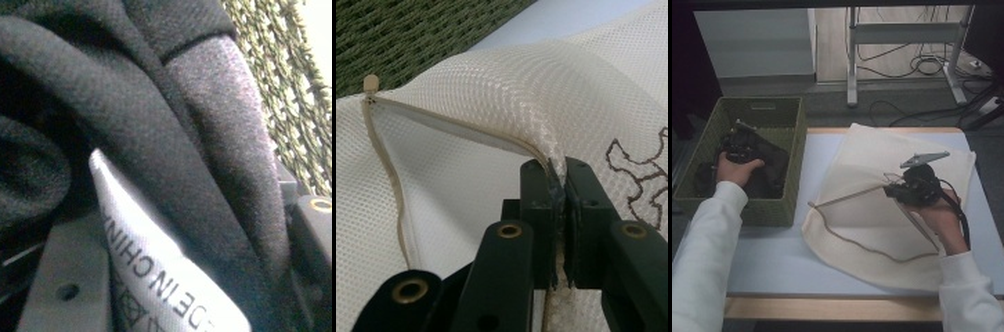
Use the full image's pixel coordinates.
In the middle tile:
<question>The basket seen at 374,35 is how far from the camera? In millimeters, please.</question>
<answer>267 millimeters</answer>
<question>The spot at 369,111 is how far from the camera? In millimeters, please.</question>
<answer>220 millimeters</answer>
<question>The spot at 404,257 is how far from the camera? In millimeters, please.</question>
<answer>227 millimeters</answer>
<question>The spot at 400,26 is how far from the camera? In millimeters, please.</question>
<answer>276 millimeters</answer>
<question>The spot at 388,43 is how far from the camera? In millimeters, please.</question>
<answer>278 millimeters</answer>
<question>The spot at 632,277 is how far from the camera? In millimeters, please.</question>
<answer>59 millimeters</answer>
